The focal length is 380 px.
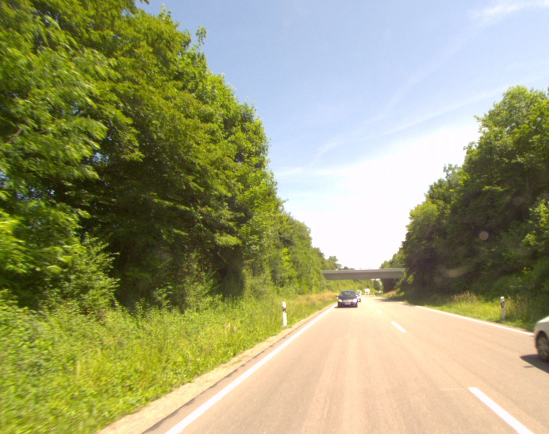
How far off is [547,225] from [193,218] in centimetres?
2043

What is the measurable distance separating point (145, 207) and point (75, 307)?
5403 millimetres

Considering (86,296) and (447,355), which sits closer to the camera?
(447,355)

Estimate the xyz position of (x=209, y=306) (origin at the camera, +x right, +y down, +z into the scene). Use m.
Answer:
(-3.00, 4.33, 18.89)

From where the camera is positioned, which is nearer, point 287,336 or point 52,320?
point 52,320

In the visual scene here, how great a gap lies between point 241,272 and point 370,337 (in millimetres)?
14330

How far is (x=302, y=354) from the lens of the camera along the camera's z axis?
9.53 metres

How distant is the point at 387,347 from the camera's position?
31.8ft

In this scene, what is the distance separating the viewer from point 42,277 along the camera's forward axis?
30.8 feet

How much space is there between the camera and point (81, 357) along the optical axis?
25.0ft

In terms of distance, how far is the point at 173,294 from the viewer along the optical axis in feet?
52.2

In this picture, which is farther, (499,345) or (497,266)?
(497,266)

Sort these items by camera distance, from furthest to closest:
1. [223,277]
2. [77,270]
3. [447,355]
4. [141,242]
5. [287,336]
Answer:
[223,277], [141,242], [287,336], [77,270], [447,355]

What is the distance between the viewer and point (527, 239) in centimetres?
2162

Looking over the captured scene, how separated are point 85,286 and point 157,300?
350 cm

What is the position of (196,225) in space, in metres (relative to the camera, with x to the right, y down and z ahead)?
(-3.55, 0.54, 19.99)

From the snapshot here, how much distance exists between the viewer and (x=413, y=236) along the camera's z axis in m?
57.9

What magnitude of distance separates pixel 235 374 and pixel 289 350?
2.77 meters

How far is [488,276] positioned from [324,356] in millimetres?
28980

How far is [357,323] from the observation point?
17.4 m

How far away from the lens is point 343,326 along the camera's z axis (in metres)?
16.2

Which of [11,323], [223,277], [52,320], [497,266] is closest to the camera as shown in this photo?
[11,323]

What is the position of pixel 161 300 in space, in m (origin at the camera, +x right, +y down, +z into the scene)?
(-4.01, 3.14, 14.88)
